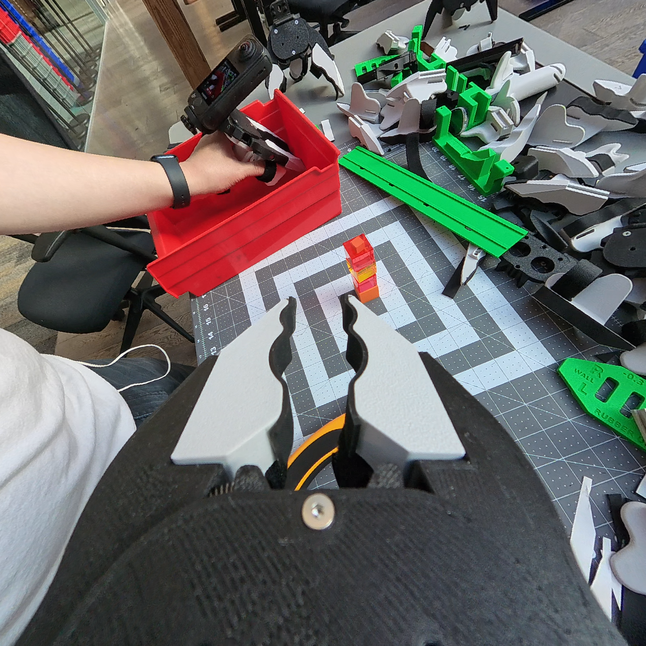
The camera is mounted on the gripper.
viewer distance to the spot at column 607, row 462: 24.2 cm.
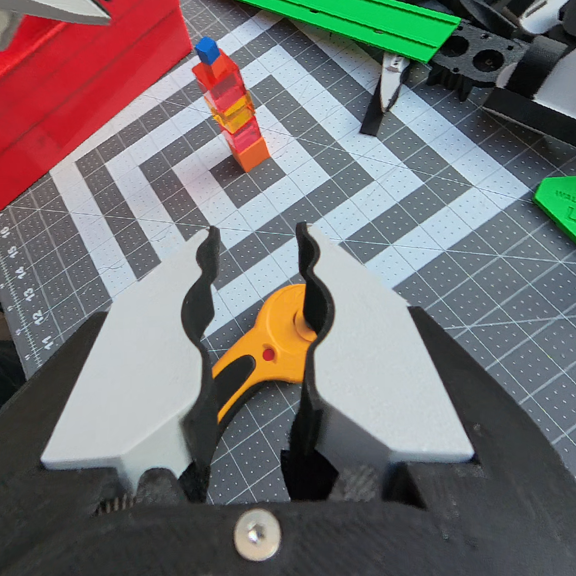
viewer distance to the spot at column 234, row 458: 27.0 cm.
